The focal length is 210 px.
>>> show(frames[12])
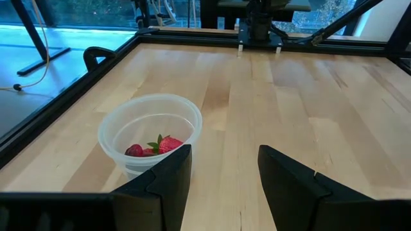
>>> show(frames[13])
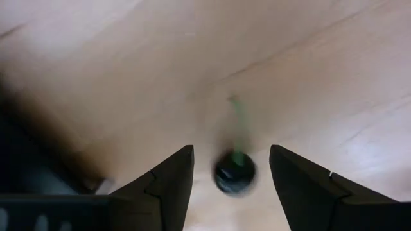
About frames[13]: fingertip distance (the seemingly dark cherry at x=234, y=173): 1.7 cm
